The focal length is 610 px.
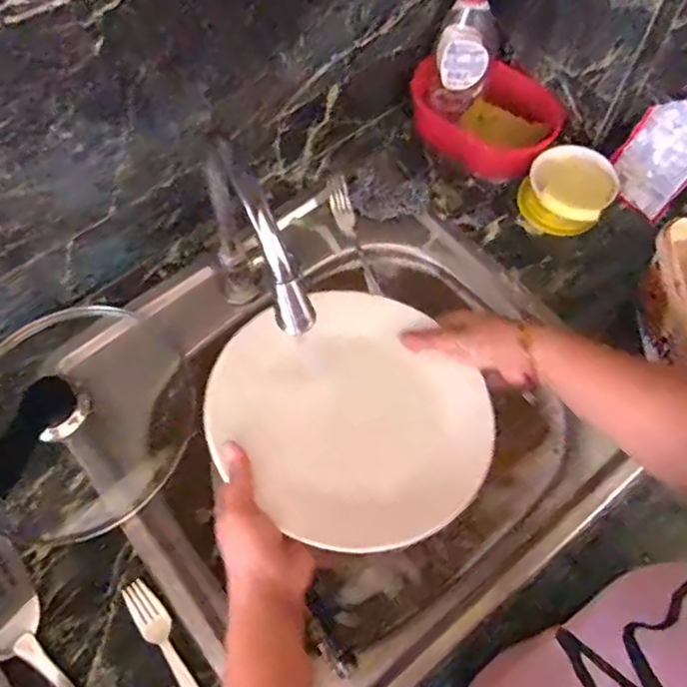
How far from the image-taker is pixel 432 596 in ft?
1.851

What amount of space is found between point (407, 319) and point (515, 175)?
0.835 feet

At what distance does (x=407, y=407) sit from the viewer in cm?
58.2

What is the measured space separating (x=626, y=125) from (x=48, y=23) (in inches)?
23.78

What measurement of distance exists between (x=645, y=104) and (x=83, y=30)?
58.2 centimetres

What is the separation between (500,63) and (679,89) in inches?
8.00

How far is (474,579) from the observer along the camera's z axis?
0.576m

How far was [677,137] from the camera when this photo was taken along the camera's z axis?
68.0 cm

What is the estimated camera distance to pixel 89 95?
0.515 meters

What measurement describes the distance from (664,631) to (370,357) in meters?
0.348

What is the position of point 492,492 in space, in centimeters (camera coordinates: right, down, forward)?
(14.8, 14.8, 60.8)

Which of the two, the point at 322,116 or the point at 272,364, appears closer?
the point at 272,364

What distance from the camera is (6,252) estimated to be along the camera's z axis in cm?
58.1

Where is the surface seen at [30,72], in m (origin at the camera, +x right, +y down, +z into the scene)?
(-0.240, -0.208, 0.471)

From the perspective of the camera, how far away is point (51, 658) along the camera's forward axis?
20.44 inches

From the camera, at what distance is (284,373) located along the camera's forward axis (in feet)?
1.873

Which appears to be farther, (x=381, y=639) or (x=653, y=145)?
(x=653, y=145)

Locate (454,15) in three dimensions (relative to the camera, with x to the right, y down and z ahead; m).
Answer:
(0.132, -0.388, 0.724)

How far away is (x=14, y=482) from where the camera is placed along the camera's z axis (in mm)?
602

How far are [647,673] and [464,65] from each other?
0.680 m

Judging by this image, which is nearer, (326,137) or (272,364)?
(272,364)
